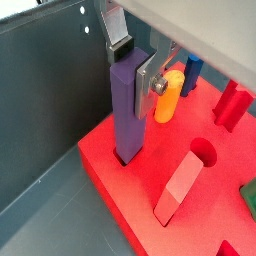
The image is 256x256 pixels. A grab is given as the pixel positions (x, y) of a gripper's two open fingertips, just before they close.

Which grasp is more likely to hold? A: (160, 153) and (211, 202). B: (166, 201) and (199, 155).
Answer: A

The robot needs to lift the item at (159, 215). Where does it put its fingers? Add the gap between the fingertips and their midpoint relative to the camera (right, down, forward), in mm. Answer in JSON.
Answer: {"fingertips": [[159, 175], [191, 211]], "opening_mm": 38, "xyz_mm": [50, 49, 157]}

